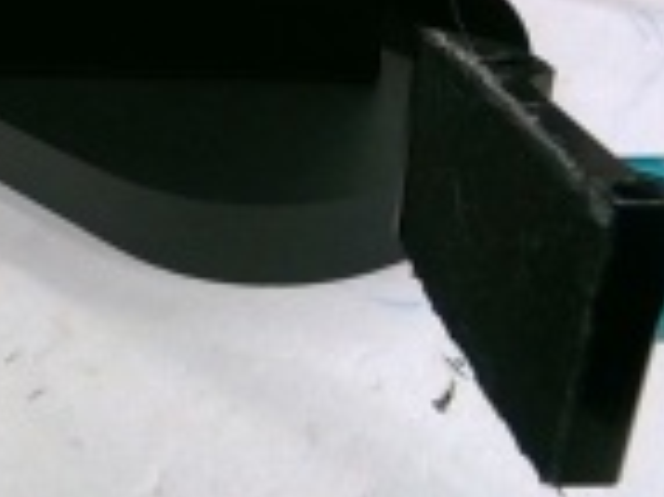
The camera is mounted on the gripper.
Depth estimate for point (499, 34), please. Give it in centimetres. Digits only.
33.5
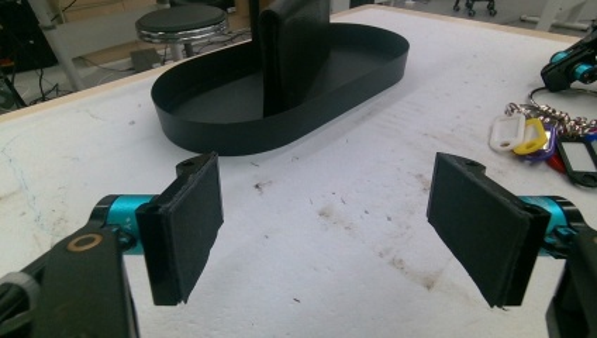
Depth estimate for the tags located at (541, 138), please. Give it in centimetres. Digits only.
21.9
